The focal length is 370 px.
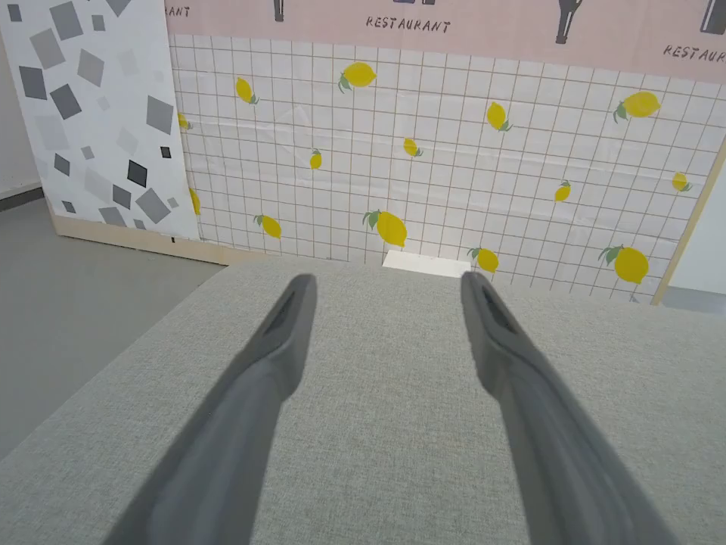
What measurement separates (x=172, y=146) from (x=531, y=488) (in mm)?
1123

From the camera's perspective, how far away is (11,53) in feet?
3.072

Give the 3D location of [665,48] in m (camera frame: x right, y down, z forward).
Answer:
(0.580, -0.430, 0.662)

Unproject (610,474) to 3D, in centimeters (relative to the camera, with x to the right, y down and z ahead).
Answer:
(4.3, 3.5, 6.3)

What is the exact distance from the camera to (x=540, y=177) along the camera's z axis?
0.823 meters

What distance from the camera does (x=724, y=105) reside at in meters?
0.678

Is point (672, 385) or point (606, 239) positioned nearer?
point (672, 385)

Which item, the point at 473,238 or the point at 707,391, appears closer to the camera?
the point at 707,391

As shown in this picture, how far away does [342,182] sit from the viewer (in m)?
0.932

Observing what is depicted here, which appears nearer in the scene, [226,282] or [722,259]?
[226,282]

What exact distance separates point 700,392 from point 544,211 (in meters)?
0.635

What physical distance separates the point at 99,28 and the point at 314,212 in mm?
682

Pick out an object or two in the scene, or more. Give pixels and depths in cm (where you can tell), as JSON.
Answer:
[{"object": "grey padded table", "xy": [685, 393], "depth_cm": 28.7}, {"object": "gridded lemon panel", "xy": [459, 151], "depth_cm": 83.6}, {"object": "white block", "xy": [425, 263]}]

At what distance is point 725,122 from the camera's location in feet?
2.268

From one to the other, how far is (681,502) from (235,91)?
101.0cm

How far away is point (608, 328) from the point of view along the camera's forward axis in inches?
14.44

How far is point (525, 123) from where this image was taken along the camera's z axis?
2.556 feet

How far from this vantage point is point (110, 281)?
1070mm
